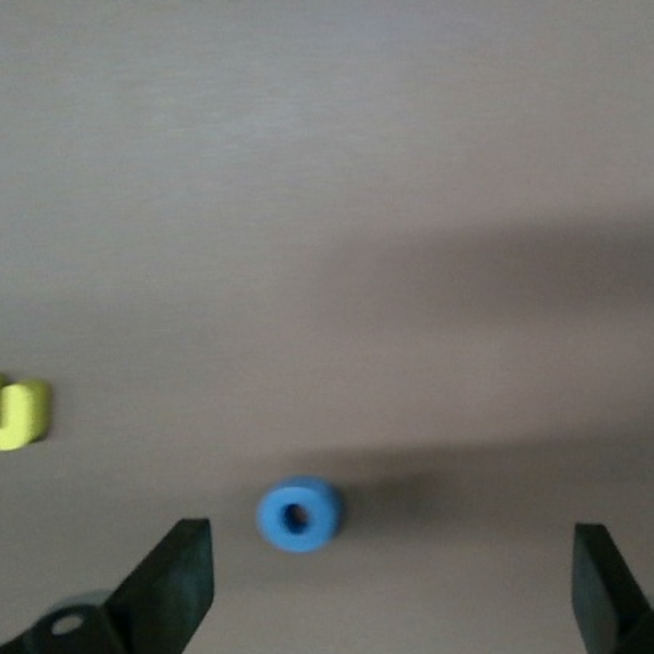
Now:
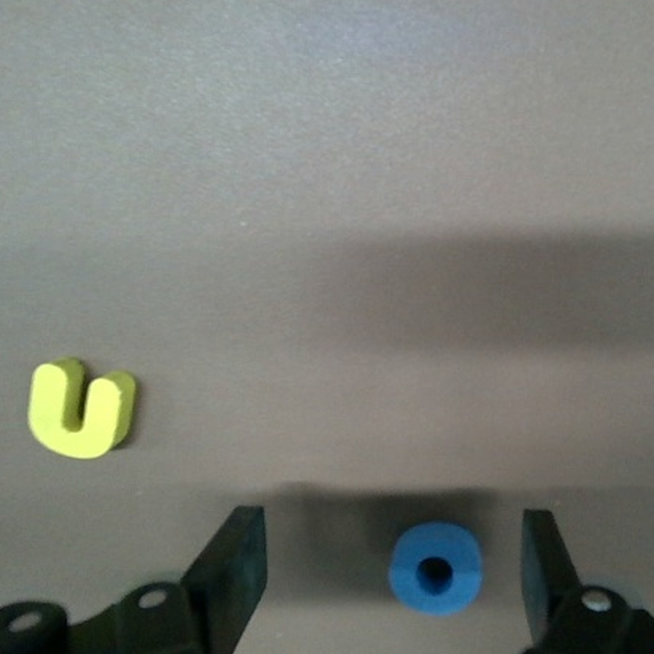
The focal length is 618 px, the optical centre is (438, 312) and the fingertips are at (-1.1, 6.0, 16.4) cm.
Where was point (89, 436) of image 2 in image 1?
[10, 433]
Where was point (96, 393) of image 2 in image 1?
[10, 399]
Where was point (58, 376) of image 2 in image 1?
out of view
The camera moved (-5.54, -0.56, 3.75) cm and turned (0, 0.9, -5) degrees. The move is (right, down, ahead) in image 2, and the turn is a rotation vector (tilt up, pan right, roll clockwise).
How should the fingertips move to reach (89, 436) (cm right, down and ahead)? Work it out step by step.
In image 1: (10, 433)
Lens distortion: small
Corrected for the turn = (10, 433) rotated by (0, -0.9, 5) degrees = (-14, 396)
Disparity in x = -14 - 89 = -103 px
Pixels from centre = -14 - 438 = -452 px
Depth = (focal length * move right - pixels from centre * move ahead) / disparity = (618 * (-5.54) - (-452) * 3.75) / (-103) = (-3423.72 - (-1695)) / (-103) = -1728.72 / (-103) = 16.8 cm
Right of the camera = (x - centre x) * depth / focal length = (89 - 438) * 16.8 / 618 = -9.5 cm
Down from the camera = (y - centre y) * depth / focal length = (436 - 312) * 16.8 / 618 = 3.4 cm
From the fingertips = (right, down, depth) - fingertips = (-9.5, 3.4, 16.8) - (-1.1, 6.0, 16.4) = (-8.4, -2.6, 0.4) cm
If I closed now, would that point be between the fingertips? no
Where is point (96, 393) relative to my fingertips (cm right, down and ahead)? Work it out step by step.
In image 1: (10, 399)
Lens distortion: small
Corrected for the turn = (10, 399) rotated by (0, -0.9, 5) degrees = (-11, 361)
Disparity in x = -11 - 96 = -107 px
Pixels from centre = -11 - 438 = -449 px
Depth = (focal length * move right - pixels from centre * move ahead) / disparity = (618 * (-5.54) - (-449) * 3.75) / (-107) = (-3423.72 - (-1683.75)) / (-107) = -1739.97 / (-107) = 16.3 cm
Right of the camera = (x - centre x) * depth / focal length = (96 - 438) * 16.3 / 618 = -9.0 cm
Down from the camera = (y - centre y) * depth / focal length = (393 - 312) * 16.3 / 618 = 2.1 cm
From the fingertips = (right, down, depth) - fingertips = (-9.0, 2.1, 16.3) - (-1.1, 6.0, 16.4) = (-7.9, -3.9, -0.1) cm
If I closed now, would that point be between the fingertips? no
